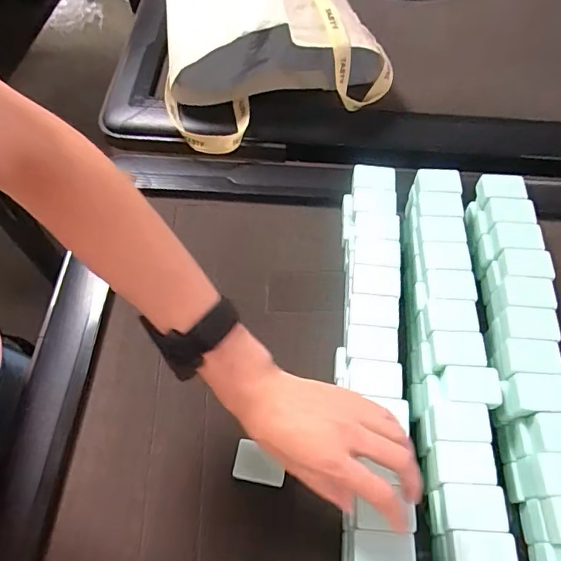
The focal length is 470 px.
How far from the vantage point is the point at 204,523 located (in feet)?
1.512

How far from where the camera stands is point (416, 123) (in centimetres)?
69.8

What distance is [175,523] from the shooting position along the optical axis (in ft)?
1.514

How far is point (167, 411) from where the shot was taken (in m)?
0.500

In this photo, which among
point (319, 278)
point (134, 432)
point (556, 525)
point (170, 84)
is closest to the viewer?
point (556, 525)

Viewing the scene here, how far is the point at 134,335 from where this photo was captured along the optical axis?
0.536 meters

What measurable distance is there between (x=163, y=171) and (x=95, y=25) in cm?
157.6

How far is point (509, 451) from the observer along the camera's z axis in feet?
1.537

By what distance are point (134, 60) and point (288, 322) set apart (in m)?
0.556

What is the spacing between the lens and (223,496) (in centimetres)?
46.9

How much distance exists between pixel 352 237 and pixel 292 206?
11.7 centimetres

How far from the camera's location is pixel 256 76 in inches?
28.50

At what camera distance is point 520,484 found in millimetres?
449

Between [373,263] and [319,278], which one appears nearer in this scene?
[373,263]

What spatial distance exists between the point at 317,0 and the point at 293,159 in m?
0.203

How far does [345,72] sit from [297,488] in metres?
0.510

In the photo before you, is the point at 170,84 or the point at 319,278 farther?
the point at 170,84

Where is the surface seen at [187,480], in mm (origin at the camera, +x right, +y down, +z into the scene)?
(-94, 201, 477)

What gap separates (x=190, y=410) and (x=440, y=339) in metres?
0.267

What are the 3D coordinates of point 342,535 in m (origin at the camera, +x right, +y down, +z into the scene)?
(0.058, 0.240, 0.445)

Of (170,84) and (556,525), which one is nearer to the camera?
(556,525)

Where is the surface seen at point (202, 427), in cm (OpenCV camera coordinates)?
(-8.1, 15.3, 49.2)

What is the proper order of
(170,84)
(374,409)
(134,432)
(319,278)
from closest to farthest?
(374,409) < (134,432) < (319,278) < (170,84)
